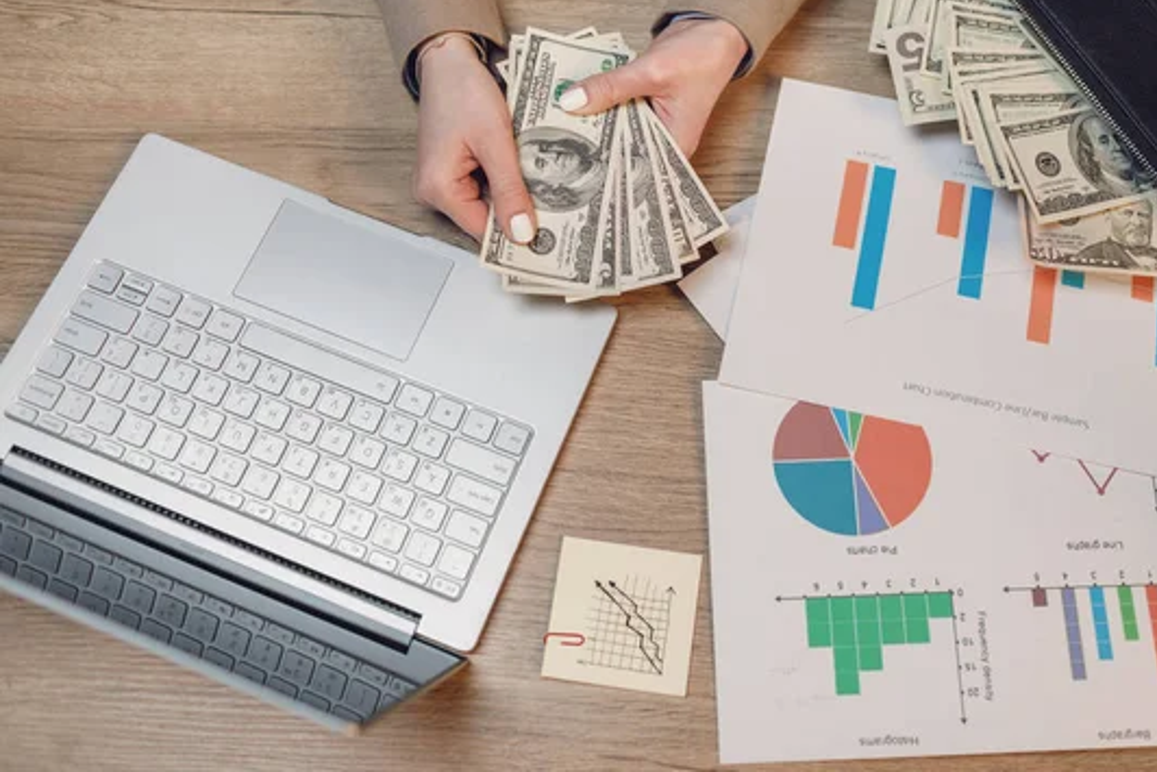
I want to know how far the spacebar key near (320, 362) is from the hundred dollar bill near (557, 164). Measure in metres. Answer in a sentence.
That's roughly 0.171 m.

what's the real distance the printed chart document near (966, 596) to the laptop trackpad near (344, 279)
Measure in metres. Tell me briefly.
~0.376 m

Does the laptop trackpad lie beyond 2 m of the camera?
Nope

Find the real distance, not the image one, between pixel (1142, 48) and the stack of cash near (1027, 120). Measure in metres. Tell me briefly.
Around 0.074 m, point to point.

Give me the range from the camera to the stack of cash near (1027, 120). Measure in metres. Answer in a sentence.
I'd estimate 1.011 m.

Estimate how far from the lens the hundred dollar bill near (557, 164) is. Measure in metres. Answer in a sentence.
Its depth is about 1.002 m.

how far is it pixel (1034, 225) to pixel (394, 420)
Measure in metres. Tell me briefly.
About 0.367 m apart.

